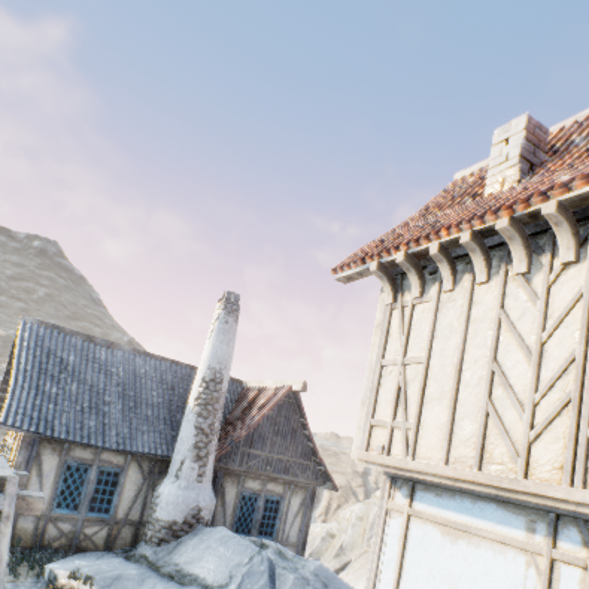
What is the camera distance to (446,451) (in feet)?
18.6

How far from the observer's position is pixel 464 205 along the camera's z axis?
25.5 feet

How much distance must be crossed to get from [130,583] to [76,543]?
2.80 m

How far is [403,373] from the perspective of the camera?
676 centimetres

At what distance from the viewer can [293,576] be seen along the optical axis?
9.73 metres

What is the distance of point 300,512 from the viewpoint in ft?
48.5

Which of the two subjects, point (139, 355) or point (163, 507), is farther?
point (139, 355)

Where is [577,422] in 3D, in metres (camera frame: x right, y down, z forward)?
(2.64, 1.25, 4.64)

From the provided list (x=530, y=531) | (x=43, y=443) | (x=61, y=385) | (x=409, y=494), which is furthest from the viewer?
(x=61, y=385)

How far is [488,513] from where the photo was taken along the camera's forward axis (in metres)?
5.60

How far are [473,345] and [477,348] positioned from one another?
0.08 m

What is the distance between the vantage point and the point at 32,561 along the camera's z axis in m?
9.71

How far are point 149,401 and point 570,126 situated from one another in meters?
11.8

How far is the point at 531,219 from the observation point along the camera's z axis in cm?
574

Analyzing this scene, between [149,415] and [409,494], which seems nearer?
[409,494]

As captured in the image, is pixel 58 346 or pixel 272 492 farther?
pixel 272 492

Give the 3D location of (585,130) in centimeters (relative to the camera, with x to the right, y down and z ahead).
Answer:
(416, -227, 786)

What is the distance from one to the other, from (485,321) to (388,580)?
3.81m

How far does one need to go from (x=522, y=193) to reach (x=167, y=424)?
11145 mm

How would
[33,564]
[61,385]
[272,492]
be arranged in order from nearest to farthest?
1. [33,564]
2. [61,385]
3. [272,492]

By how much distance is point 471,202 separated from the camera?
25.1 ft

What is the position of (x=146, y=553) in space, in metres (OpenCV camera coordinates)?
(-3.78, 6.64, 11.03)

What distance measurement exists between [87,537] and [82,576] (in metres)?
2.35
